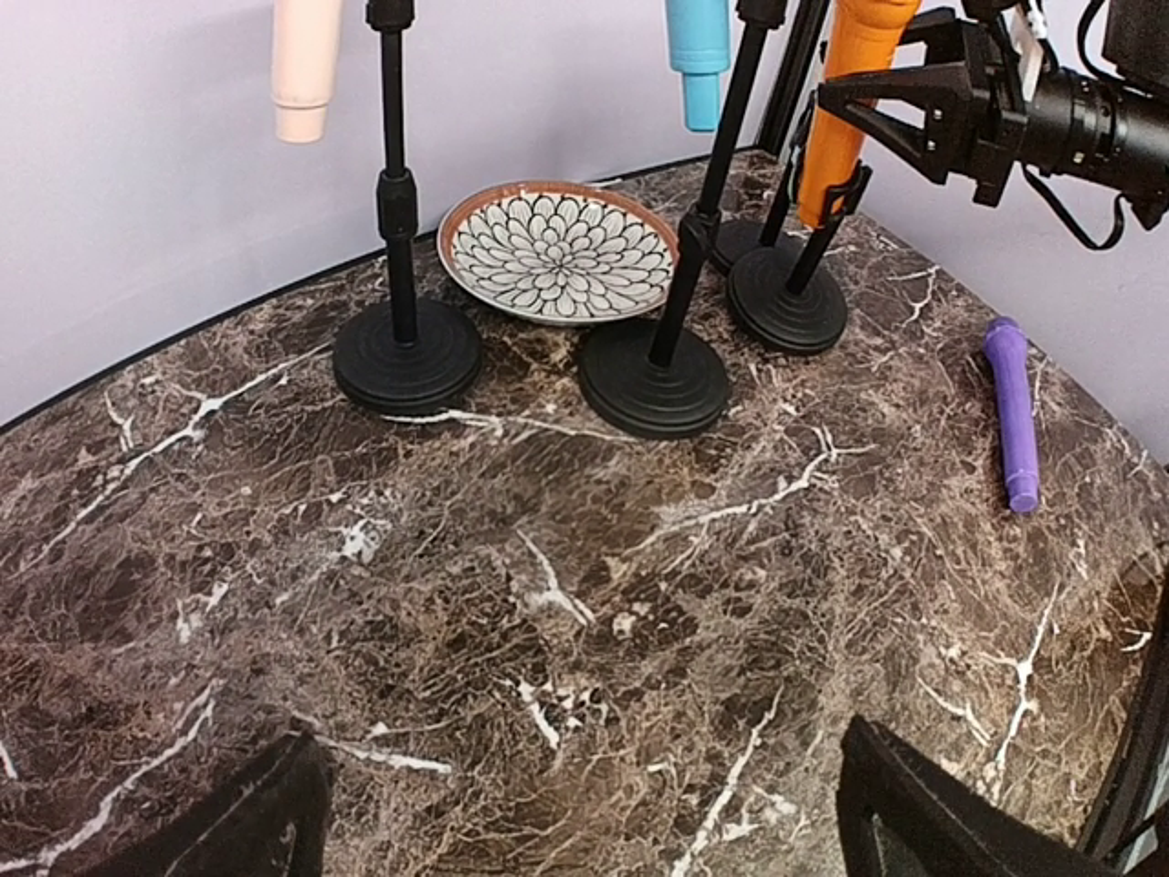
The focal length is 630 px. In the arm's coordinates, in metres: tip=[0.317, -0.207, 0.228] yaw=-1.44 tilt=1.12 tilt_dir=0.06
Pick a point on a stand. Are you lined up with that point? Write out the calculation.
Stand: pixel (408, 355)
Spot straight below the gripper: (519, 845)
Gap right in the image ≈ -0.089 m
Gap up in the image ≈ 0.299 m
Image right, in the arm's axes = (cos(yaw), sin(yaw)) = (cos(-1.44), sin(-1.44)) = (0.130, -0.991)
Image up, in the arm's axes = (-sin(yaw), cos(yaw)) = (0.991, 0.130)
Move = gap right × image right + gap up × image up = -0.089 × (0.130, -0.991) + 0.299 × (0.991, 0.130) = (0.285, 0.127) m
New position = tip + move = (0.317, -0.207) + (0.285, 0.127) = (0.602, -0.080) m
Distance to move = √(0.285² + 0.127²) = 0.312 m
Lined up (within 0.02 m)? 0.312 ≥ 0.02, so no
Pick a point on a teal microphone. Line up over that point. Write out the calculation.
Teal microphone: pixel (696, 22)
Spot straight below the gripper: (519, 845)
Gap right in the image ≈ 0.057 m
Gap up in the image ≈ 0.304 m
Image right, in the arm's axes = (cos(yaw), sin(yaw)) = (cos(-1.44), sin(-1.44)) = (0.130, -0.991)
Image up, in the arm's axes = (-sin(yaw), cos(yaw)) = (0.991, 0.130)
Move = gap right × image right + gap up × image up = 0.057 × (0.130, -0.991) + 0.304 × (0.991, 0.130) = (0.309, -0.017) m
New position = tip + move = (0.317, -0.207) + (0.309, -0.017) = (0.626, -0.224) m
Distance to move = √(0.309² + (-0.017)²) = 0.309 m
Lined up to begin with (within 0.02 m)? 0.309 ≥ 0.02, so no
